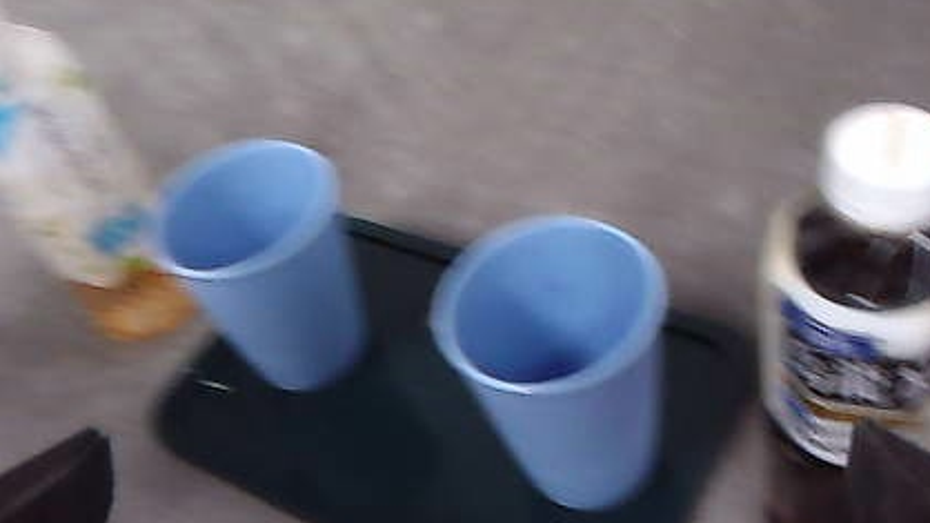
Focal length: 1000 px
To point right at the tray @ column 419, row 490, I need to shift 2.6 cm to the left and 20.1 cm down.
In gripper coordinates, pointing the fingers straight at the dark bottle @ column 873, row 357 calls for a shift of 10.4 cm to the right and 5.9 cm down.
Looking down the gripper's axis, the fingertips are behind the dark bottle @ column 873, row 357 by 13.1 cm.
